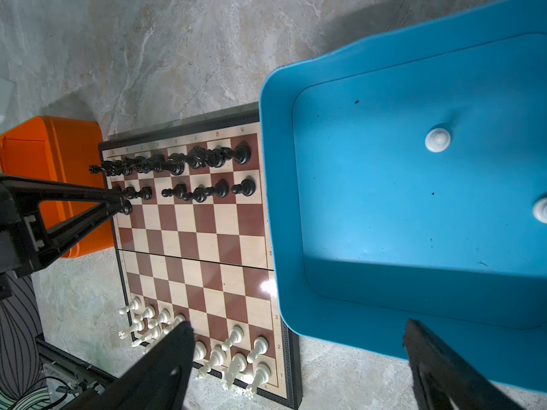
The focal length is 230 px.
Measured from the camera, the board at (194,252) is 273 millimetres away.
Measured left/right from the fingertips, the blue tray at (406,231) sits 89 millimetres to the right.
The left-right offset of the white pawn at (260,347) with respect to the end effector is 37 millimetres to the left.
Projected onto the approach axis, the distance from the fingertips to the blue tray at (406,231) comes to 94 millimetres.
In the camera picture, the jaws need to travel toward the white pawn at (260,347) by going down.
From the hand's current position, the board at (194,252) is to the left.
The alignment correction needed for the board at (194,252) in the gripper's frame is 120 millimetres to the left and 86 millimetres down.
